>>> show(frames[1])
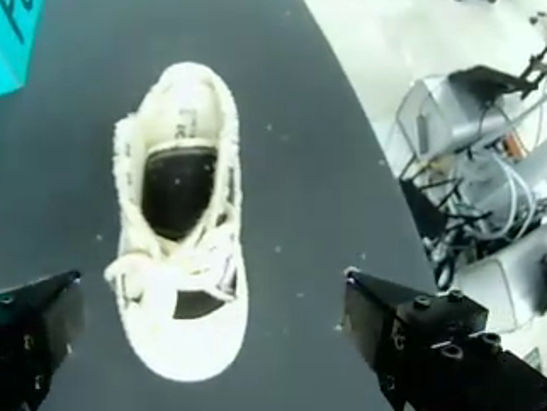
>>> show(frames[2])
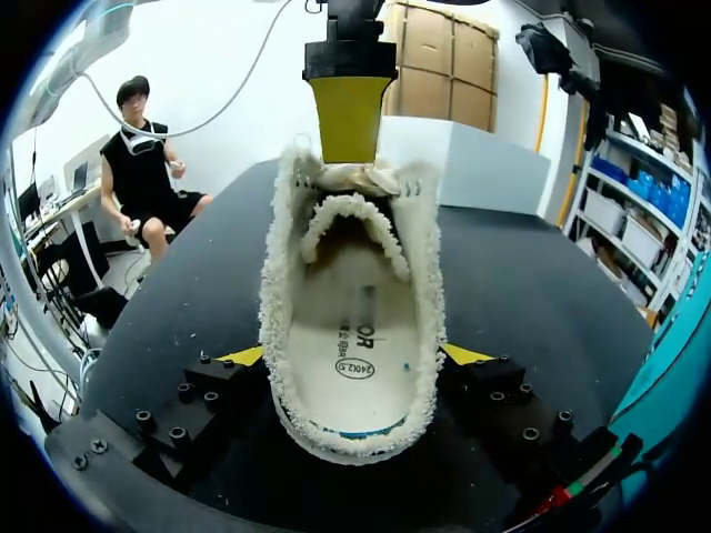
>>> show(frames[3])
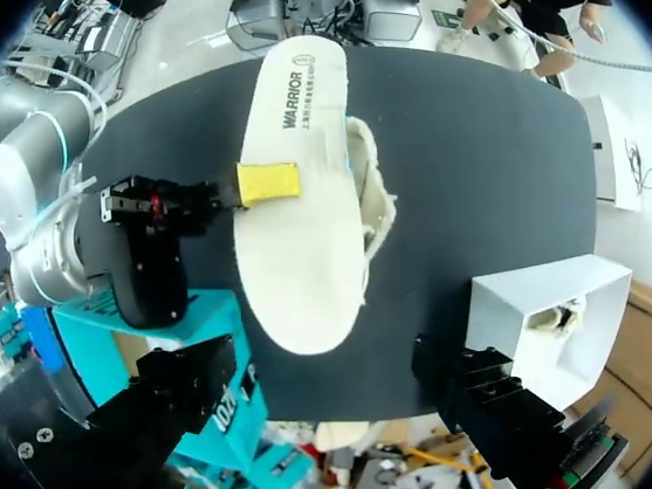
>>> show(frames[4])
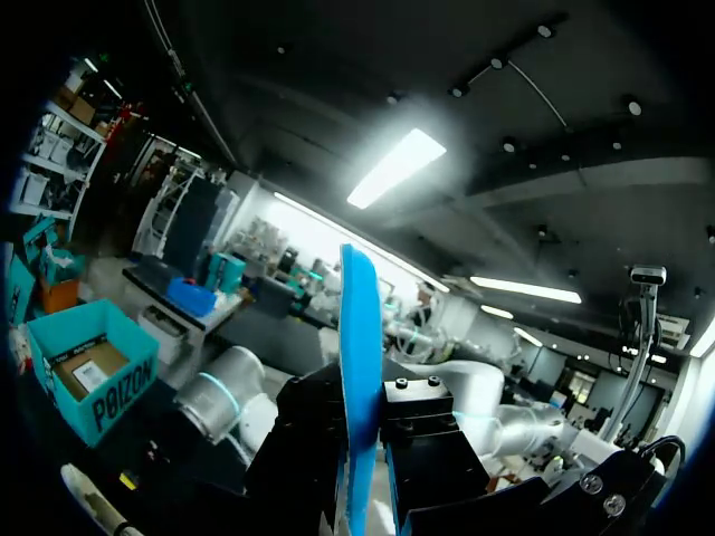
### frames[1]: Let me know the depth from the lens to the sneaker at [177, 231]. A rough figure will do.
about 23 cm

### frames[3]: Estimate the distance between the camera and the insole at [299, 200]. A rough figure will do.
about 15 cm

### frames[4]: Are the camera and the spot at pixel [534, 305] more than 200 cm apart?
yep

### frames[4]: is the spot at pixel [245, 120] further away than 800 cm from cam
nope

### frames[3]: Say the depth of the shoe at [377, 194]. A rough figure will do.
about 25 cm

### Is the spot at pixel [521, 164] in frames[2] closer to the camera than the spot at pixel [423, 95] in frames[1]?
yep

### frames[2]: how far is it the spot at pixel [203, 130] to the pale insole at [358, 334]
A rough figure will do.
about 174 cm

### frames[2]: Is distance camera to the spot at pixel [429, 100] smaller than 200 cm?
yep

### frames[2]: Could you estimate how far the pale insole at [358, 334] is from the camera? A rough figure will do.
about 11 cm

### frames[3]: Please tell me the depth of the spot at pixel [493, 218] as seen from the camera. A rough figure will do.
about 33 cm

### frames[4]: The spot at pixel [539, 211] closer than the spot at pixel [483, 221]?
yep

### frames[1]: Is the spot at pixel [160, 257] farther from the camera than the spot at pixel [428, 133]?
nope

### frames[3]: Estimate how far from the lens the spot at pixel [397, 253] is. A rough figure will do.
about 34 cm

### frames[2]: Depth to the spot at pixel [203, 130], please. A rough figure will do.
about 115 cm

